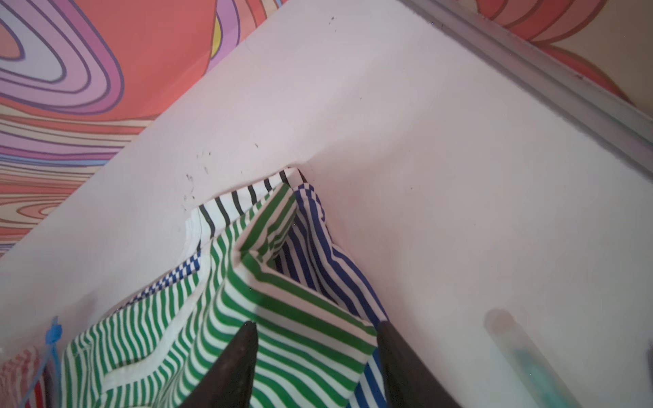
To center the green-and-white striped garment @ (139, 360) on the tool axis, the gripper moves 0.17 m left and 0.13 m down.
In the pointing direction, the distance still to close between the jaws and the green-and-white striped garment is 0.07 m.
